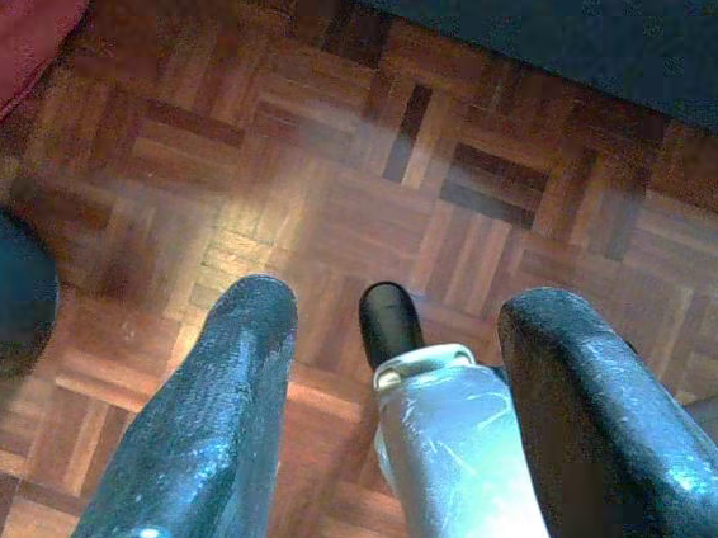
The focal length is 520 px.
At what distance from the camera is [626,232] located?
683mm

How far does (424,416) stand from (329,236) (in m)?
0.49

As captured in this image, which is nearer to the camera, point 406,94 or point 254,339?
point 254,339

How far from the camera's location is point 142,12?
659 millimetres

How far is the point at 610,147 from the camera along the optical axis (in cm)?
67.9

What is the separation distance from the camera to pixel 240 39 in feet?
2.18

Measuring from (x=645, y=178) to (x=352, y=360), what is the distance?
46.4cm

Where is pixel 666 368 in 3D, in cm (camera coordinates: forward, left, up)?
(68.4, -41.9, -13.6)

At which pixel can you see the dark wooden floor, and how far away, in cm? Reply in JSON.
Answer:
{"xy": [334, 192], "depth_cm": 67.0}

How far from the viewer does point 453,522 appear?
0.465 ft

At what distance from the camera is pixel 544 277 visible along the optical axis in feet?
2.22

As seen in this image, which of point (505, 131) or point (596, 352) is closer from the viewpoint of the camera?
point (596, 352)

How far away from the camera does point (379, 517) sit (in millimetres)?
663

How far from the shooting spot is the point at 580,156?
0.68 m

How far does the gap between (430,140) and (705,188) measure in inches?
14.99

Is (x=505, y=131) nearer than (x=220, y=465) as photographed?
No

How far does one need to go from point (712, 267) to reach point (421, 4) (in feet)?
1.71

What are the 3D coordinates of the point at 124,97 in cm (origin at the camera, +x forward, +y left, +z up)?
(66.0, 30.4, 22.3)
